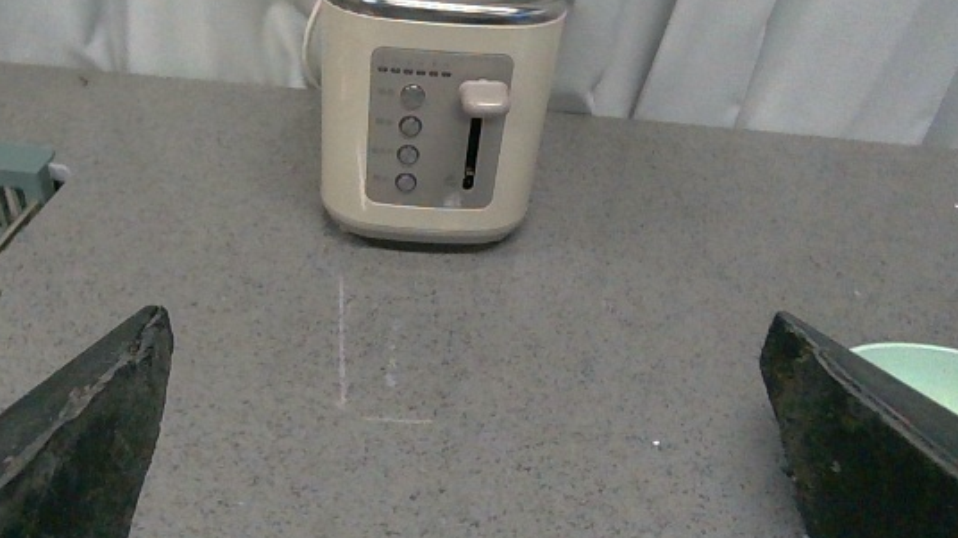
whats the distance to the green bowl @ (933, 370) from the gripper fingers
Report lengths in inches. 15.3 in
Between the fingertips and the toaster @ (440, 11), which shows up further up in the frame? the toaster @ (440, 11)
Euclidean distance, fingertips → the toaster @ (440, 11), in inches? 13.2 in
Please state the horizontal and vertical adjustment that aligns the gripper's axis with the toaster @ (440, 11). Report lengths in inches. 0.7 in right, 1.7 in down
